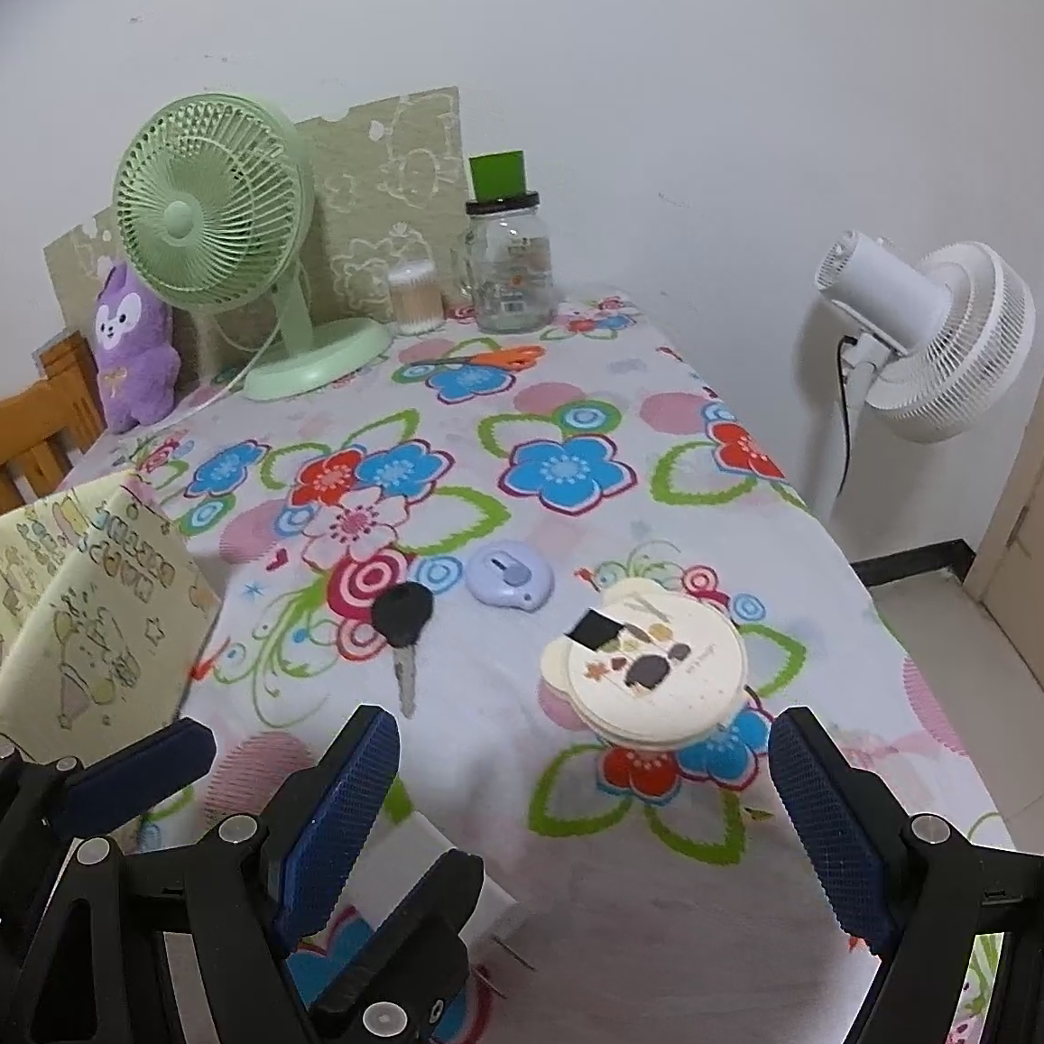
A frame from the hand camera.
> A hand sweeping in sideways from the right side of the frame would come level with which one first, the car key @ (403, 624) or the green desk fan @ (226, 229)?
the car key
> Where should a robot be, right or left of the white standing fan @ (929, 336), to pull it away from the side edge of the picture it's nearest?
left
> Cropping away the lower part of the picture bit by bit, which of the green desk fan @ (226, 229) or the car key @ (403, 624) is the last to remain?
the green desk fan
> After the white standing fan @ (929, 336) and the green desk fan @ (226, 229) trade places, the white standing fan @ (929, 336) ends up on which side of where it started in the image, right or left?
left
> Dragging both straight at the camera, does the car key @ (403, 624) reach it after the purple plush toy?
no
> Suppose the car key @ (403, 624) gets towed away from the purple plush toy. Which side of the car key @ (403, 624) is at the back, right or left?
left
